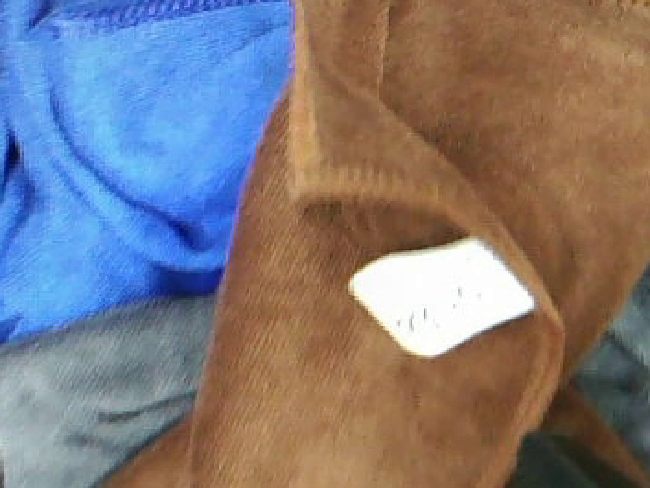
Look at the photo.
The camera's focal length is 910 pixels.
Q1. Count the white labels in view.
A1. One.

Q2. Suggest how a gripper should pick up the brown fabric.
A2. Pinch a raised fold and lift gently.

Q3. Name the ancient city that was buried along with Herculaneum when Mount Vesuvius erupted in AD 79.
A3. The city was Pompeii.

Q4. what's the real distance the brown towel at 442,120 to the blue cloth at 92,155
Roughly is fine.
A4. 0.09 m.

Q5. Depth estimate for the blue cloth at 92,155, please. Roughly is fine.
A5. 0.23 m.

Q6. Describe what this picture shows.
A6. A close-up of overlapping fabrics, with a brown cloth bearing a small white label lying beside bright blue and grey cloth.

